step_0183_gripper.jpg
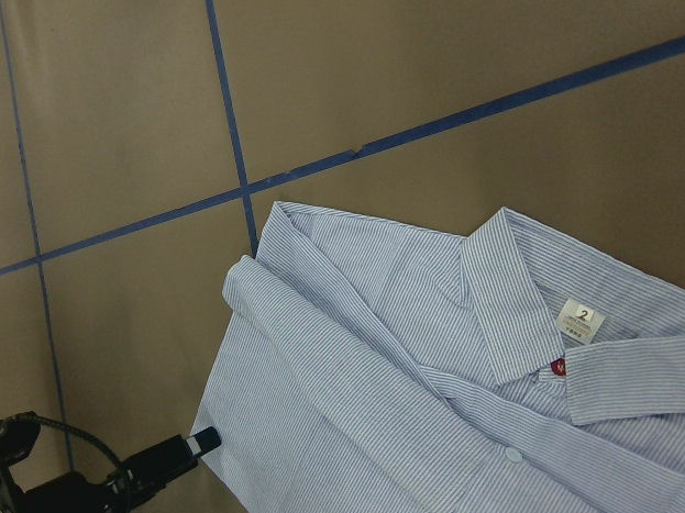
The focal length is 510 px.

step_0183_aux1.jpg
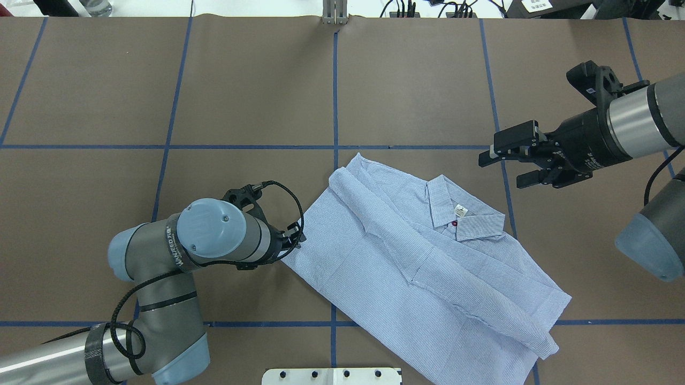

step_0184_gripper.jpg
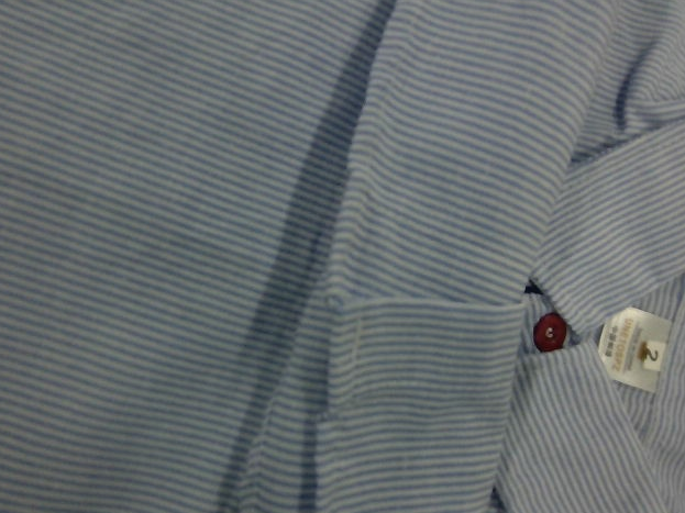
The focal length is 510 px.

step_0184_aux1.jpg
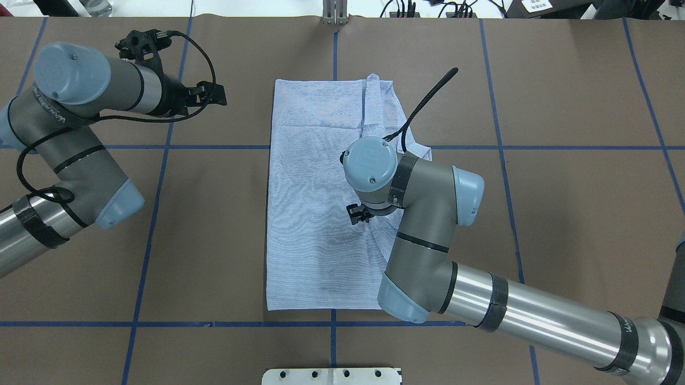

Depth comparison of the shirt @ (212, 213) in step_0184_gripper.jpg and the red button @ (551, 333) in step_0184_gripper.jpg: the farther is the red button.
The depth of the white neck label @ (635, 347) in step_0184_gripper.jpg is 6.8 inches.
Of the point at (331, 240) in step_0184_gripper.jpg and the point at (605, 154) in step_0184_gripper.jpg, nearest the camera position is the point at (331, 240) in step_0184_gripper.jpg.
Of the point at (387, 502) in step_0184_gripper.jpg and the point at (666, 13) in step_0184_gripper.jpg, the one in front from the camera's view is the point at (387, 502) in step_0184_gripper.jpg.
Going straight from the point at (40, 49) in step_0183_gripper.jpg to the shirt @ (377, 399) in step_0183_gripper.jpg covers 24.9 inches.
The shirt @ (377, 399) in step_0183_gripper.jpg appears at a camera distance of 16.5 inches.
